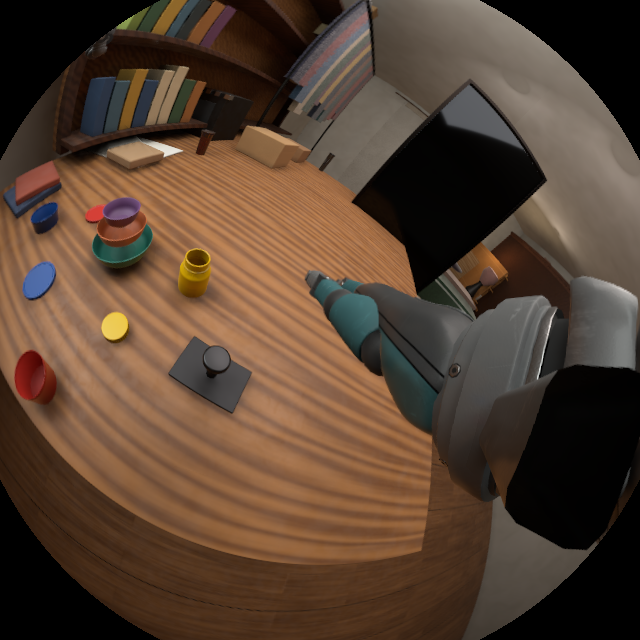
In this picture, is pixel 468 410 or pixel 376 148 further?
pixel 376 148

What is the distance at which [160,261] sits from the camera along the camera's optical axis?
0.382 metres

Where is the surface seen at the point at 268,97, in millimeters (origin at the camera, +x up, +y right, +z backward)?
(2215, -513, -1274)

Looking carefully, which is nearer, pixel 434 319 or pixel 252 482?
pixel 434 319

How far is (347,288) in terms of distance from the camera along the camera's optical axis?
0.530 ft

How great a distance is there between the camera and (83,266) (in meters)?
0.248

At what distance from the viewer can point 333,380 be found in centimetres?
48.9

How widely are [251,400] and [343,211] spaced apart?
122.6 centimetres

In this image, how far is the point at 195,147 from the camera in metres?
0.751

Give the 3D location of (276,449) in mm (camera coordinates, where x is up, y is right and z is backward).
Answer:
(-230, -77, -330)

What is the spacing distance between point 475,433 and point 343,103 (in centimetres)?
336.9

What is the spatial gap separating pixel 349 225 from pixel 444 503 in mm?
2591

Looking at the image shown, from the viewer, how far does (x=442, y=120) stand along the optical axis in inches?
33.72

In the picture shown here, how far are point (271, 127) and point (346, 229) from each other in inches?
67.71

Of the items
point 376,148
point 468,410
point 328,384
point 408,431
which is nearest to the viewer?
point 468,410

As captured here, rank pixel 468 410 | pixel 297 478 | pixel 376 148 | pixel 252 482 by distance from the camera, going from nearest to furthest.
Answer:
pixel 468 410 → pixel 252 482 → pixel 297 478 → pixel 376 148

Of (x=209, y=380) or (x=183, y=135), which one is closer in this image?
(x=209, y=380)

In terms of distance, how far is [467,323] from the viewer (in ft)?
0.207

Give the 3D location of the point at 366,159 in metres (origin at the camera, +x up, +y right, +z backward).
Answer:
(3.554, 1.030, -3.773)

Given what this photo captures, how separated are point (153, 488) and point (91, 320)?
30.6 centimetres

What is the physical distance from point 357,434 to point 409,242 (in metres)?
1.608

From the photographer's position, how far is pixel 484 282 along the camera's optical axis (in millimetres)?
3121

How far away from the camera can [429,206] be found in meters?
1.348
